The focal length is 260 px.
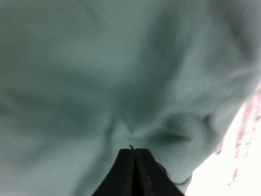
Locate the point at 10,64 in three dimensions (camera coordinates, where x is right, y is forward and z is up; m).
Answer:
(-0.072, 0.152, 0.020)

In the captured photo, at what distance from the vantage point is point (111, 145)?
173 mm

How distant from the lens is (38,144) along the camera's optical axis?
174mm

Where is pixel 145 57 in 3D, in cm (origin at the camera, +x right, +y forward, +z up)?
(0.8, 14.6, 2.3)

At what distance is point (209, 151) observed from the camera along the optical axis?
6.11 inches

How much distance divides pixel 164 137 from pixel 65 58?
77 mm

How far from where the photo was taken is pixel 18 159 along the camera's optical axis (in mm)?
178

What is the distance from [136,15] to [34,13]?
0.056 metres

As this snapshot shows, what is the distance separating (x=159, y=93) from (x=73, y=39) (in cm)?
5.9

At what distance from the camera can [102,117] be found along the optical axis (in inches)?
6.54

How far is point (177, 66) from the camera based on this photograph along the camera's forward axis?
143 millimetres

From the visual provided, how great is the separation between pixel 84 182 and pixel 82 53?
94 millimetres

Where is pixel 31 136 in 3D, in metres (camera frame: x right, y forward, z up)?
(-0.067, 0.172, -0.026)

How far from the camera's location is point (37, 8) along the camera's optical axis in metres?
0.138

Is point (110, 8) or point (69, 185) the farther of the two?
point (69, 185)

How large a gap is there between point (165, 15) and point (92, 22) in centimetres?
3.9

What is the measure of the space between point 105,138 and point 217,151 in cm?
7.1

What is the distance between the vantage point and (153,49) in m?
0.143

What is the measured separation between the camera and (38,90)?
0.523 feet
